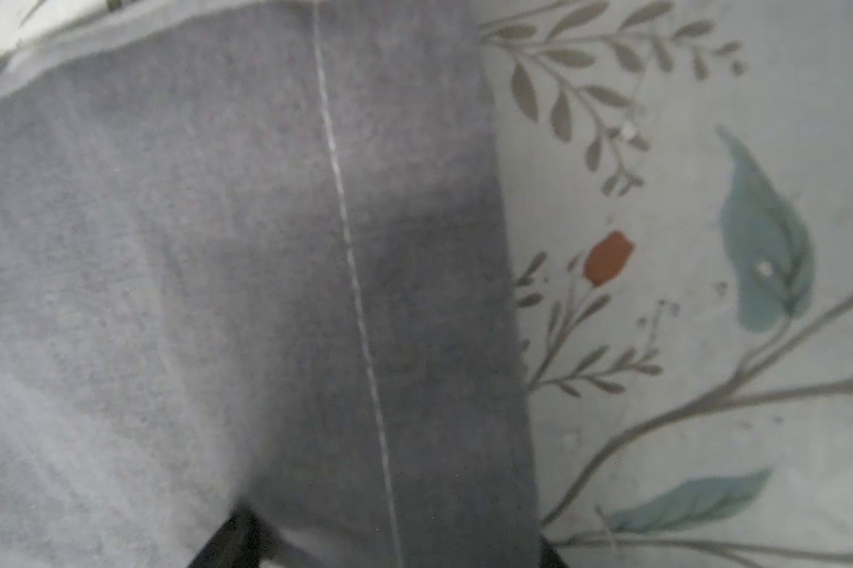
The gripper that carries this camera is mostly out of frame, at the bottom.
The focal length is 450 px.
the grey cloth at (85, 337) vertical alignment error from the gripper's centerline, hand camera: up by 3.9 centimetres
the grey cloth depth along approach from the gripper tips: 1.4 centimetres
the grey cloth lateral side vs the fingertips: left
